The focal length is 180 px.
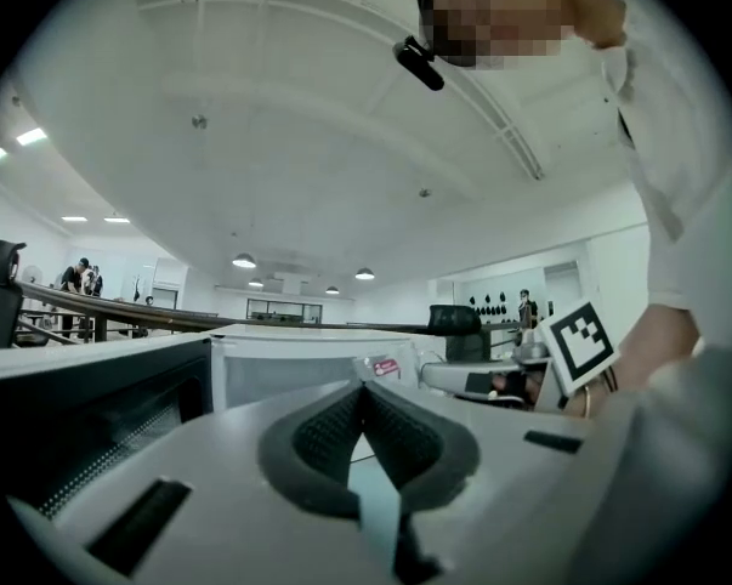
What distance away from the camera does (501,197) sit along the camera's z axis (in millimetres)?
2810

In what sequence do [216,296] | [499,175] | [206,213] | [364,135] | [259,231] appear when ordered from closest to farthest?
[364,135]
[499,175]
[206,213]
[259,231]
[216,296]

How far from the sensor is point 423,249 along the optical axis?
14.948ft

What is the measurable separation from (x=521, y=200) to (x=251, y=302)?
801.5cm

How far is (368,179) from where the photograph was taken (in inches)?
118.38

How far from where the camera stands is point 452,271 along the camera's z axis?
12.633ft

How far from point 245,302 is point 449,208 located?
705.8 cm

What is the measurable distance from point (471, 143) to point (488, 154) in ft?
1.270

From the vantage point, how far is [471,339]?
0.967 meters

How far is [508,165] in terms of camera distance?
225.8cm

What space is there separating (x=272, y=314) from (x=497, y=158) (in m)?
7.396

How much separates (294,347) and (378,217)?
4.366 m

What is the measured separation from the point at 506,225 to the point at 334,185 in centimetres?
334.2

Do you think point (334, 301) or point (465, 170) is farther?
point (334, 301)

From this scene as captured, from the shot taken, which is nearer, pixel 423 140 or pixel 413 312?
pixel 423 140

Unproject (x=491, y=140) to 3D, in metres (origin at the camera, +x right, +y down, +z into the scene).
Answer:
(1.838, -2.237, 1.889)

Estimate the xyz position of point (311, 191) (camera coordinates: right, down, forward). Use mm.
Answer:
(-1085, -2012, 3269)

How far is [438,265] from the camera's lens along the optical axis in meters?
4.160

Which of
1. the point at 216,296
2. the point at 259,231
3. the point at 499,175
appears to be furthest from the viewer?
the point at 216,296

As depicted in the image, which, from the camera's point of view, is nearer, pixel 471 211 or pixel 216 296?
pixel 471 211

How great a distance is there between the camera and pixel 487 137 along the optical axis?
1.867 metres

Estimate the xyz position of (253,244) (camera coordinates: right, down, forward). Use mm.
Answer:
(-3440, -1455, 4965)

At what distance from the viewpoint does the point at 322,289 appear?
6674 millimetres
